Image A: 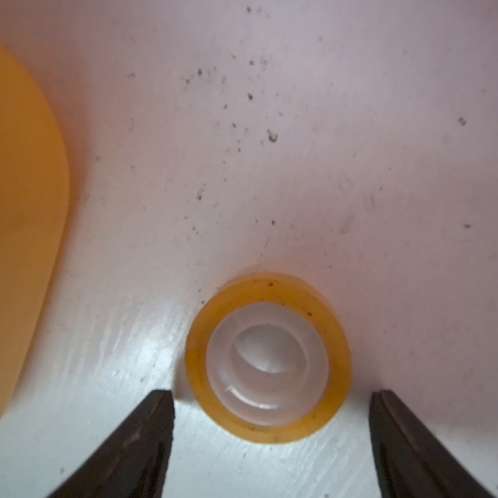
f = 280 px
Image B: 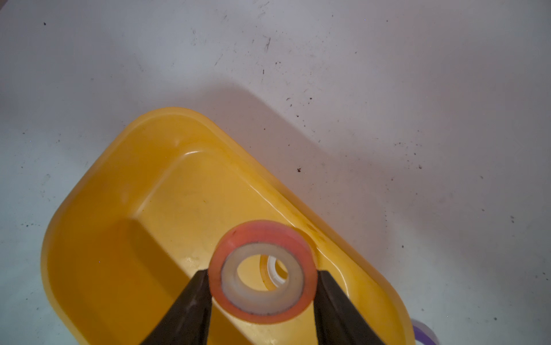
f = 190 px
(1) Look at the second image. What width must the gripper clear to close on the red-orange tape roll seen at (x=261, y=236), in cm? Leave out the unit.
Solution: 5.2
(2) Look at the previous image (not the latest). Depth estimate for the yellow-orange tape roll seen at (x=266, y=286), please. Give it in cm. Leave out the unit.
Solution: 8.7
